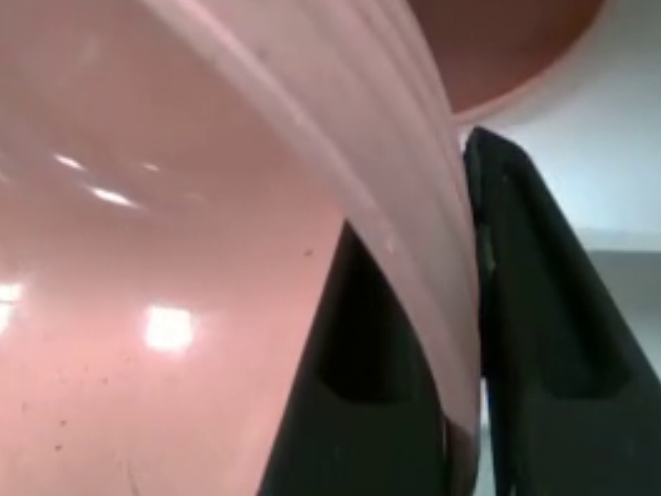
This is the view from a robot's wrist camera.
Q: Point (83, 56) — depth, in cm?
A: 13.9 centimeters
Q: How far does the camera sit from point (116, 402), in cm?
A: 15.8 centimeters
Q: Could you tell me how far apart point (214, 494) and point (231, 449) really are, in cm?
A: 0.8 centimeters
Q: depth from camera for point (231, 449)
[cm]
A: 15.0 centimeters
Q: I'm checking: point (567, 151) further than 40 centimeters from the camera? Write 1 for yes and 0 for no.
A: 0
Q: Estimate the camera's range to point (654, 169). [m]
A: 0.293 meters
